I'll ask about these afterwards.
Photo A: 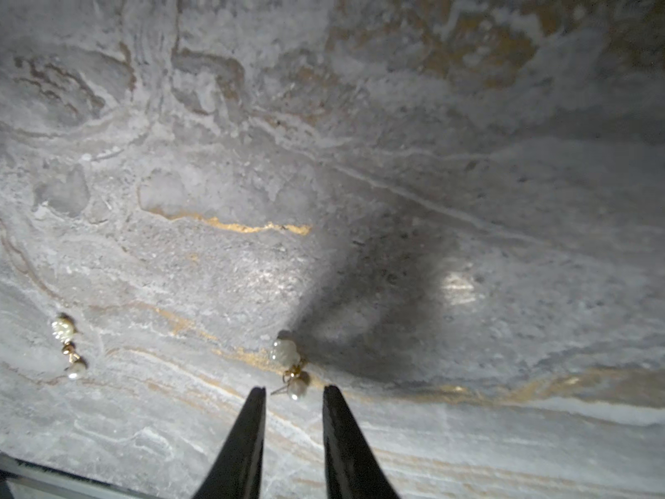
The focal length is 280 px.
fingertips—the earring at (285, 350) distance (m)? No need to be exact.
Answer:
0.02 m
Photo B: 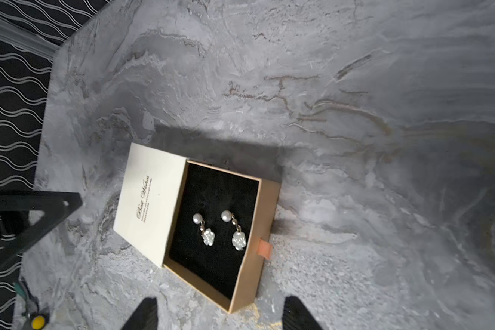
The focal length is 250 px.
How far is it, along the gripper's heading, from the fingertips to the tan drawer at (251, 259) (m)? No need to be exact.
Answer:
0.07 m
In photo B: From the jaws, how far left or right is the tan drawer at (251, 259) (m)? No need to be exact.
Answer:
Right by 0.02 m
